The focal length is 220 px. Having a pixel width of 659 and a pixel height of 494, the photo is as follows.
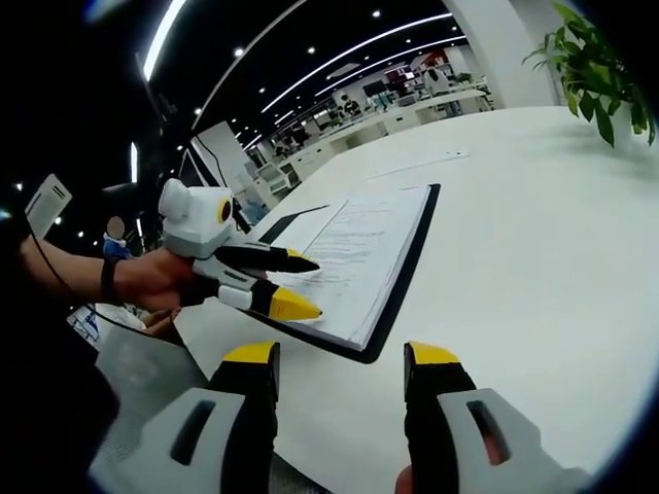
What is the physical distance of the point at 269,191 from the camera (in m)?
3.430

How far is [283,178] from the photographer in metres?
3.194

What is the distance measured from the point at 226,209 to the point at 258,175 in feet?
11.656

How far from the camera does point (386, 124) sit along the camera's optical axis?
2075 millimetres

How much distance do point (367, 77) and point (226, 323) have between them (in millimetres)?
6819

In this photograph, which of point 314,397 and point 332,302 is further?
point 332,302

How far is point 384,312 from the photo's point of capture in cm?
20.6

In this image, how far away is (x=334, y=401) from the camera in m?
0.154

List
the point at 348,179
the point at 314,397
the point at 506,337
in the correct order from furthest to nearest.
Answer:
the point at 348,179 → the point at 314,397 → the point at 506,337

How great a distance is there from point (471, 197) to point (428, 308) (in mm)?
201

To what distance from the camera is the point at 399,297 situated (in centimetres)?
21.2

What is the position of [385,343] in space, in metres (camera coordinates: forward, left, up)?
(0.179, -0.043, -0.081)

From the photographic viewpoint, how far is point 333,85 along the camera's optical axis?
4788 millimetres

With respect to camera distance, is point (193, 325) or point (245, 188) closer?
point (193, 325)

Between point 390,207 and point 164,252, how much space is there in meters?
0.335

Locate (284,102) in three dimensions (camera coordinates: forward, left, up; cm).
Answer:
(472.0, 140.9, 401.6)

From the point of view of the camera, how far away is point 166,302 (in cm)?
19.0
